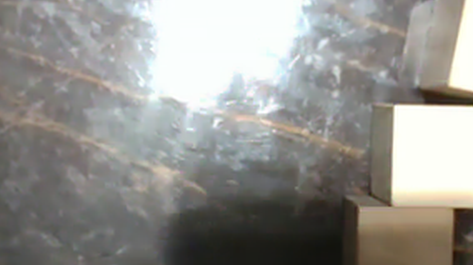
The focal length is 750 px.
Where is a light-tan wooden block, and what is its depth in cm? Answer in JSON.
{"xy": [398, 237], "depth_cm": 21.9}
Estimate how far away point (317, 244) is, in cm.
24.8
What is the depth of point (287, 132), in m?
0.24
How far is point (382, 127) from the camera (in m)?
0.23
